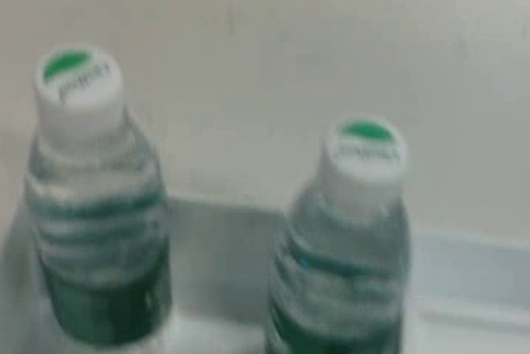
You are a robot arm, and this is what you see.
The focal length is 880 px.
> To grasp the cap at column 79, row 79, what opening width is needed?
3.0 centimeters.
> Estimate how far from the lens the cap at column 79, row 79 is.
31.7 centimeters.
